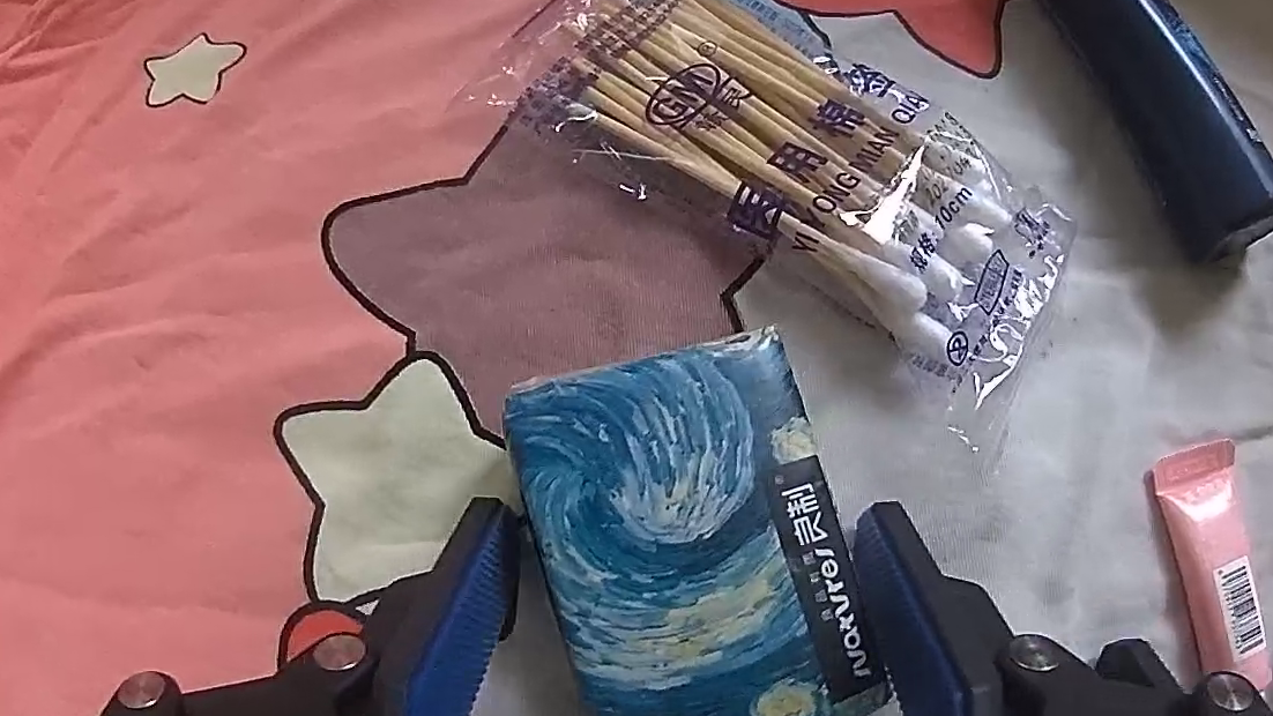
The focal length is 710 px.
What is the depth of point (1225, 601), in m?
0.11
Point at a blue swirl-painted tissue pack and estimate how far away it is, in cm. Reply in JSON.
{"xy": [683, 515], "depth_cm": 10.1}
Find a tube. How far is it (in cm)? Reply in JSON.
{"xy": [1196, 490], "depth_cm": 12.2}
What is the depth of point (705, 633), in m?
0.10
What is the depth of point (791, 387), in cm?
11.0
